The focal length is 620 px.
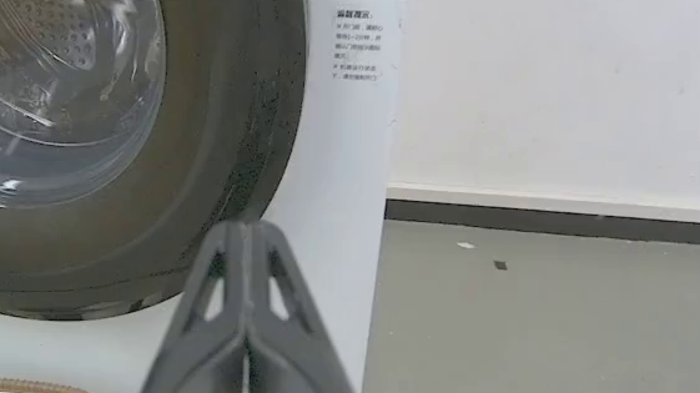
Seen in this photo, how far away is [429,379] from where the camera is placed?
0.797m

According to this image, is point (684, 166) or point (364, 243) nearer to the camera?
point (364, 243)

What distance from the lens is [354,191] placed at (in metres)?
0.461

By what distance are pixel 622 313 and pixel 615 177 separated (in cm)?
21.2

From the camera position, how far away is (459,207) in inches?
41.47

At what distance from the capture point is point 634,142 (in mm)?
986

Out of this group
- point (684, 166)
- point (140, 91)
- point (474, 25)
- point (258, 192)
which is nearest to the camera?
point (258, 192)

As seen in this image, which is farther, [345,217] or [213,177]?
[345,217]

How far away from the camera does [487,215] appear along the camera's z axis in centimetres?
106.0

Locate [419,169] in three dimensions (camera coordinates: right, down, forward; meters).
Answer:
(0.108, -0.043, 1.017)

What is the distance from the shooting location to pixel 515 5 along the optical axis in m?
0.873

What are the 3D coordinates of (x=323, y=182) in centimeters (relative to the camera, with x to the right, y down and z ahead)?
(-2.0, -1.0, 45.8)

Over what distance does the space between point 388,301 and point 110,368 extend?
44.8 cm

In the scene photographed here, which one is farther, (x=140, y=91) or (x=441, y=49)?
(x=441, y=49)

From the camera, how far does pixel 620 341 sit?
89.1 centimetres

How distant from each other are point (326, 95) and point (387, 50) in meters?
0.050

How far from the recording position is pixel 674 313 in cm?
94.7

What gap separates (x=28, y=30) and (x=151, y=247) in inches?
7.94

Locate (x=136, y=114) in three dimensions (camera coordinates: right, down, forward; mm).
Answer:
(-168, -66, 467)

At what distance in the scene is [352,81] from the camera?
416mm

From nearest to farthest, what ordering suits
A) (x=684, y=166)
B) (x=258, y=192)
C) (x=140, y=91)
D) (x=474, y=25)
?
(x=258, y=192) → (x=140, y=91) → (x=474, y=25) → (x=684, y=166)

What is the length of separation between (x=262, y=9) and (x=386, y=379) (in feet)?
1.844

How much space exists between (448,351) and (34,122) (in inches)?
23.47
